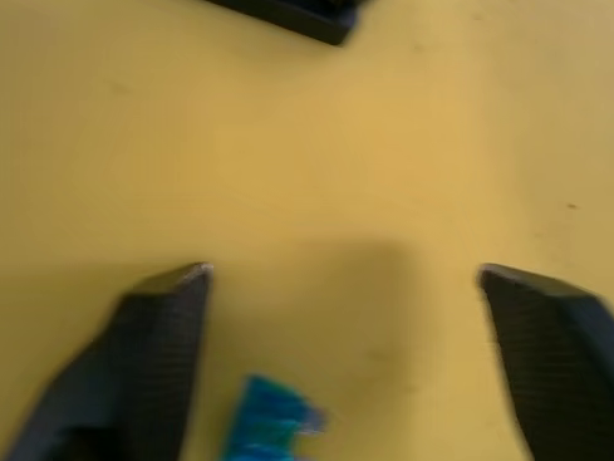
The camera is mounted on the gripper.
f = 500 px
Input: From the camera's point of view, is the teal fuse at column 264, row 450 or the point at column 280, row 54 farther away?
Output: The point at column 280, row 54
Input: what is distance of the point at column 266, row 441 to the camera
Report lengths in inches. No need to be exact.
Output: 3 in
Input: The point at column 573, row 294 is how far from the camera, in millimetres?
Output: 77 mm
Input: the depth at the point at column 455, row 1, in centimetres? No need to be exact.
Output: 16 cm
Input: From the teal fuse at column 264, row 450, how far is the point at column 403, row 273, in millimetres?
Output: 54 mm
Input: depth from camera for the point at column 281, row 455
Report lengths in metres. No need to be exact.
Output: 0.09 m
